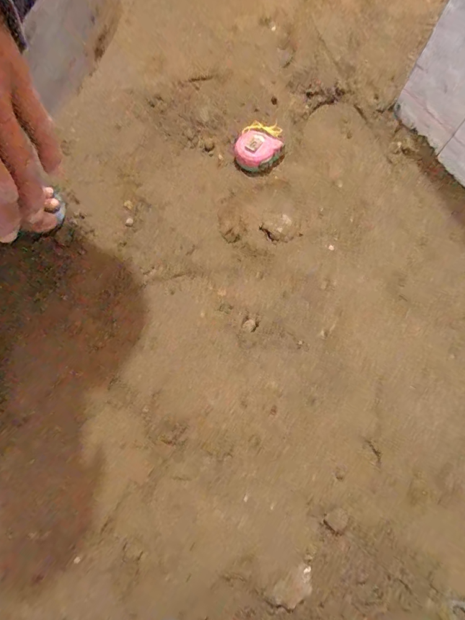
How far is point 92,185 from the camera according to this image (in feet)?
1.98

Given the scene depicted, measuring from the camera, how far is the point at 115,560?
429 millimetres

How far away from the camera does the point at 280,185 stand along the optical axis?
596 mm

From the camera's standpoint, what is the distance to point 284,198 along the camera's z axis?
58.7 cm

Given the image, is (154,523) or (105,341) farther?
(105,341)

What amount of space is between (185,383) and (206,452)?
0.09 metres

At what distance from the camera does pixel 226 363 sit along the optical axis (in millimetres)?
493

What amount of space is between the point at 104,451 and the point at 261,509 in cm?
21.8

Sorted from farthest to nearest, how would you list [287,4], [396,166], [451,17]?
[287,4] → [396,166] → [451,17]

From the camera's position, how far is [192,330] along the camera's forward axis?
510 millimetres

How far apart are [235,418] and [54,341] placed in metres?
0.28

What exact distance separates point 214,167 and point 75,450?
0.48m

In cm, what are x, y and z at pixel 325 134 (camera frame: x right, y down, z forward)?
(16.5, -31.0, 62.3)

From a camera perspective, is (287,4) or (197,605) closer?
(197,605)

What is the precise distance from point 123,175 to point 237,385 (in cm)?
40.8

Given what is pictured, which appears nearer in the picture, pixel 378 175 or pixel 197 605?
pixel 197 605

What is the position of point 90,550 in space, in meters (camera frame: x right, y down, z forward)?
(-0.174, 0.296, 0.434)

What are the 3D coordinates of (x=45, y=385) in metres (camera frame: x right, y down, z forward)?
(-0.256, 0.103, 0.484)

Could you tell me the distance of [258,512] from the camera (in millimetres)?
446

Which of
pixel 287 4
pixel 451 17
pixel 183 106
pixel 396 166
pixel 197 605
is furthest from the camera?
pixel 287 4

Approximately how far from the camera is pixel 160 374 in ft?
1.61

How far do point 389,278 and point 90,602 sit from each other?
57.1 cm

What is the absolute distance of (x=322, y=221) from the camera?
22.33 inches
